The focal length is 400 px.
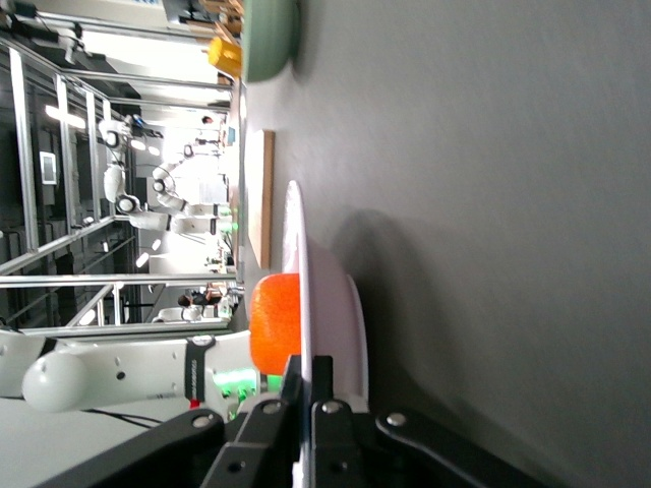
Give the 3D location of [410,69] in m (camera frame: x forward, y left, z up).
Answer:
(0.179, -0.037, 0.080)

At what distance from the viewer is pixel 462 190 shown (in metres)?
0.140

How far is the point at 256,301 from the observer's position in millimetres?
221

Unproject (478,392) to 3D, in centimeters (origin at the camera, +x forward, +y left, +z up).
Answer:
(13.0, -5.0, -4.9)

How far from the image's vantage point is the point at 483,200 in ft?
0.421

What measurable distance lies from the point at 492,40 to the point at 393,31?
86 millimetres

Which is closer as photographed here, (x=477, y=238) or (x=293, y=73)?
(x=477, y=238)

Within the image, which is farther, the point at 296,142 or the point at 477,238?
the point at 296,142

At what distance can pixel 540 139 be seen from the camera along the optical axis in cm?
10.6

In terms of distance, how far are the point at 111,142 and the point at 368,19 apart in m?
2.625

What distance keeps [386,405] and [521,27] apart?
0.564 feet

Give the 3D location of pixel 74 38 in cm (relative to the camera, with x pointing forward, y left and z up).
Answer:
(170.8, 111.2, 91.0)

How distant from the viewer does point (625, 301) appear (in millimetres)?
83

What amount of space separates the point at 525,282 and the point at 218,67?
93.9 centimetres

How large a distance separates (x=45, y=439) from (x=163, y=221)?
1.898 metres

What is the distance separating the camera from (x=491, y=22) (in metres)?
0.125

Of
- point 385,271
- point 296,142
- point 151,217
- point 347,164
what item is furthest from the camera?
point 151,217

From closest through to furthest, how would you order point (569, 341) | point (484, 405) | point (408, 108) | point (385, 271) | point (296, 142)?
point (569, 341) → point (484, 405) → point (408, 108) → point (385, 271) → point (296, 142)

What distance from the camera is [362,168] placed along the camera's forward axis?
0.238m

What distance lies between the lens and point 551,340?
101 millimetres

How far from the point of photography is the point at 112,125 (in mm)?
2405

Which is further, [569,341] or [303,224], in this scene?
[303,224]

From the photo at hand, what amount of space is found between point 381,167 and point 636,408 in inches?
6.00
